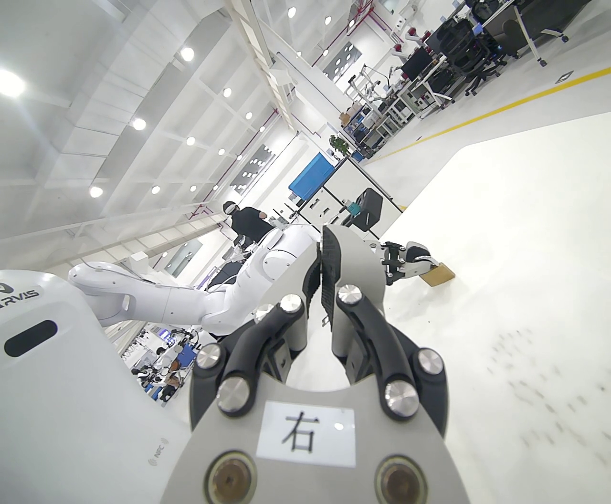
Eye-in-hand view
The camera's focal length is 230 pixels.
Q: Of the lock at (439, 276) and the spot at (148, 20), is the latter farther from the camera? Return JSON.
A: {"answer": true}
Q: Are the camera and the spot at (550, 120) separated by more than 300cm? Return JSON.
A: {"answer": false}
